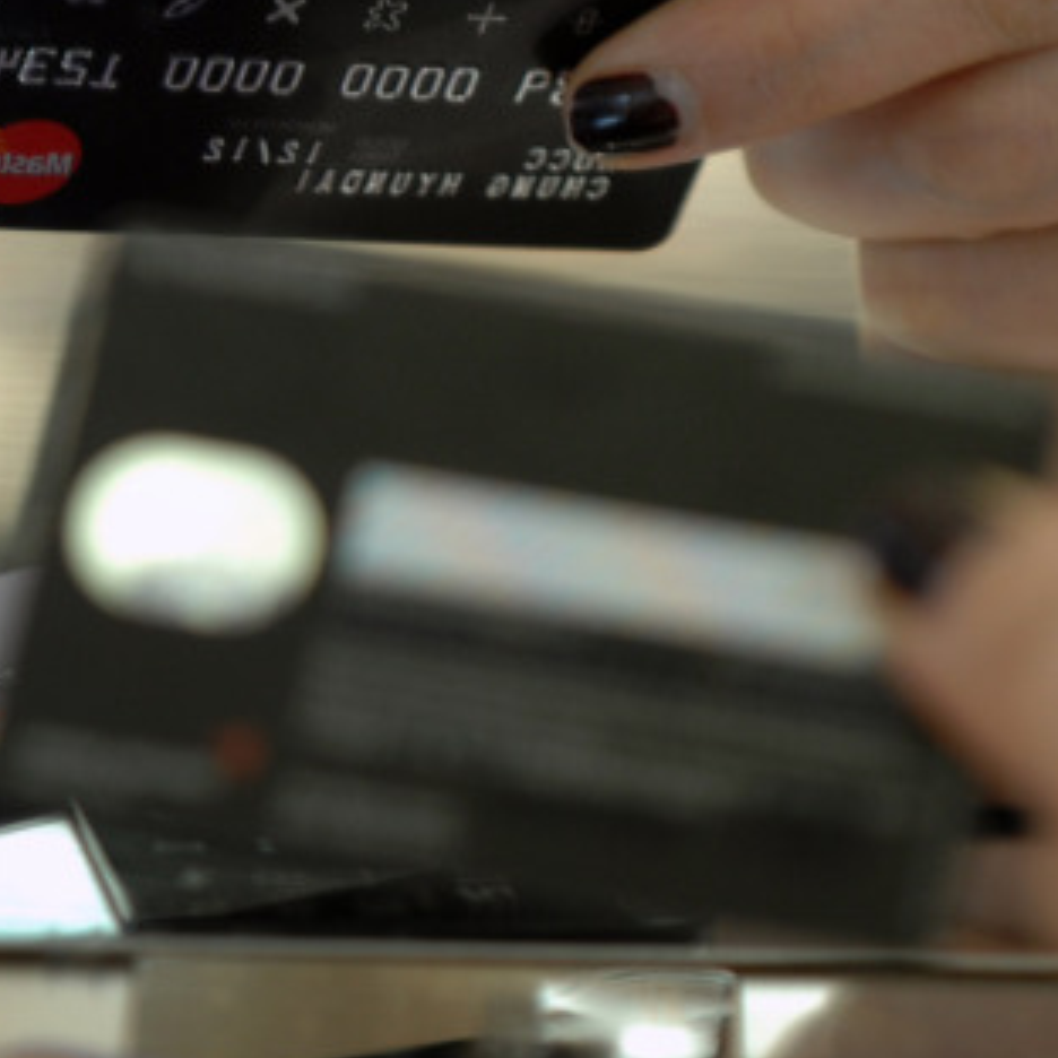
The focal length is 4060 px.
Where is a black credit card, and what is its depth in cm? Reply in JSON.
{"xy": [496, 584], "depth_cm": 33.2}
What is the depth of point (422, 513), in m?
0.339
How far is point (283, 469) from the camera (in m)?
0.344
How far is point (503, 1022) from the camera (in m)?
0.367
